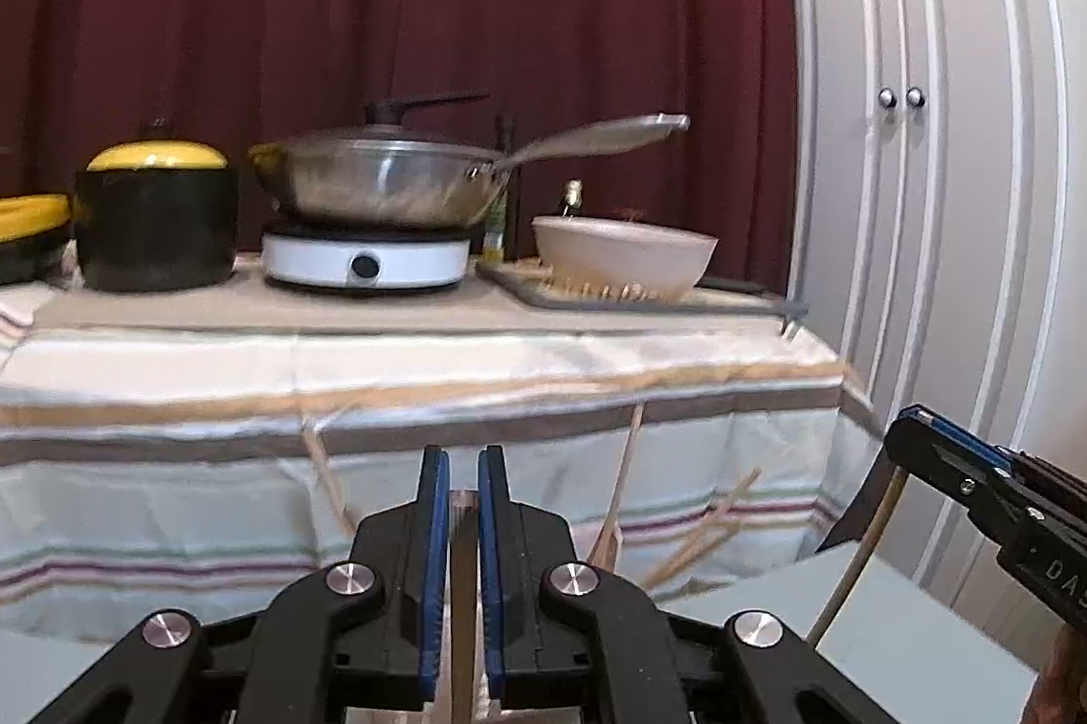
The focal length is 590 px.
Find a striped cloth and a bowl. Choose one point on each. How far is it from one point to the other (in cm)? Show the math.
Striped cloth: pixel (31, 476), depth ~ 43.8 cm
Bowl: pixel (632, 260), depth ~ 62.4 cm
Difference across the image ~ 63.4 cm
Depth difference = 62.4 - 43.8 = 18.6 cm
Straight-line distance = sqrt(difference across the image**2 + depth difference**2) = sqrt(63.4**2 + 18.6**2) = 66.1 cm
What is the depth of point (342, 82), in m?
0.95
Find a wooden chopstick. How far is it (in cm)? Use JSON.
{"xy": [897, 480], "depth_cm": 16.8}
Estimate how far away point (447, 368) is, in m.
0.54
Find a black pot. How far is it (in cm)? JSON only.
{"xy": [153, 204], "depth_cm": 57.2}
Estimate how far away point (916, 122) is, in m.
0.77
